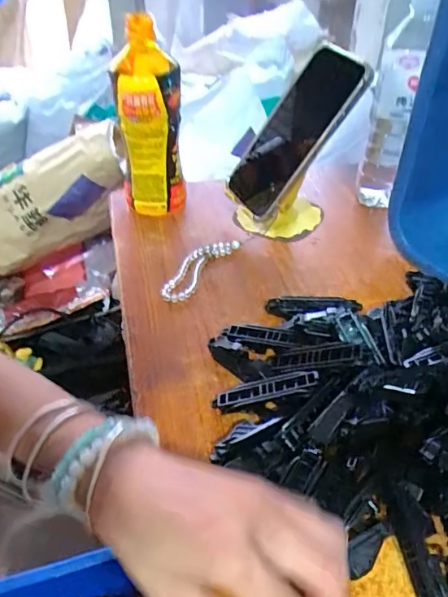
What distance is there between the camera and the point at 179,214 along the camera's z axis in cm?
56.9

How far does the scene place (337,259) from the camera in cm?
50.2

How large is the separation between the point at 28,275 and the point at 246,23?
1122mm

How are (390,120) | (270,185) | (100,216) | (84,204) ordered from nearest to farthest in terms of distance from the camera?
(390,120)
(270,185)
(84,204)
(100,216)

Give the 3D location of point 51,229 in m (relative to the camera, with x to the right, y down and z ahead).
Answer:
(-0.289, -0.115, 0.825)

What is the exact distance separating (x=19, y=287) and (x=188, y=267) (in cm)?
52.9

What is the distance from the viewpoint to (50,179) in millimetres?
779

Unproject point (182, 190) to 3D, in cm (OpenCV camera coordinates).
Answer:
(-4.8, -12.2, 56.7)

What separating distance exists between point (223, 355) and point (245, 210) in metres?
0.20

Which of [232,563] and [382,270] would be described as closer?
[232,563]

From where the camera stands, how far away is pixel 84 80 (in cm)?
133.0

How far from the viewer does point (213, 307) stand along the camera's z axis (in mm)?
456

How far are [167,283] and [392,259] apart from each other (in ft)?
0.75

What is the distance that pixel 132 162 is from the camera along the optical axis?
0.53m

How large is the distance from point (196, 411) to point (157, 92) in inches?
12.04

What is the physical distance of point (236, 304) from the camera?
0.46 m

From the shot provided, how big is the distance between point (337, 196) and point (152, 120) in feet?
0.80

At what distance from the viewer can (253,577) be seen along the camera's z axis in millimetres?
200

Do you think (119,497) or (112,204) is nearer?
(119,497)

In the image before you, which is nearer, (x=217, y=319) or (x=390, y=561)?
(x=390, y=561)

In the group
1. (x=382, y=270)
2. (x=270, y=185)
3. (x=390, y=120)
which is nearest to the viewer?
(x=382, y=270)

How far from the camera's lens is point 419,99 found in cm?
44.5

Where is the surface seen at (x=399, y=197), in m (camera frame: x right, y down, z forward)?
(0.173, -0.099, 0.498)
